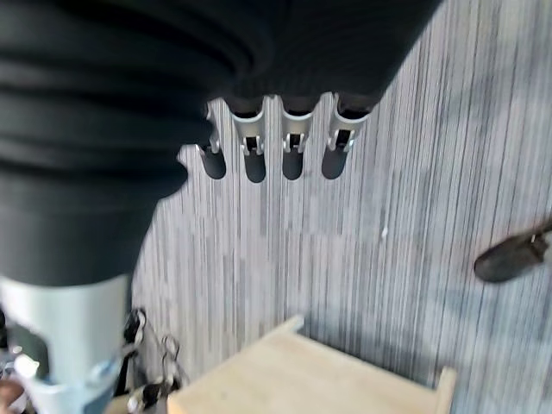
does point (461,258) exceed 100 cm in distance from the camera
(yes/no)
no

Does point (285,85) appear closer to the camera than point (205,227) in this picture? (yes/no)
yes

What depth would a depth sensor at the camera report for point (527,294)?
Estimated at 49.2 cm.

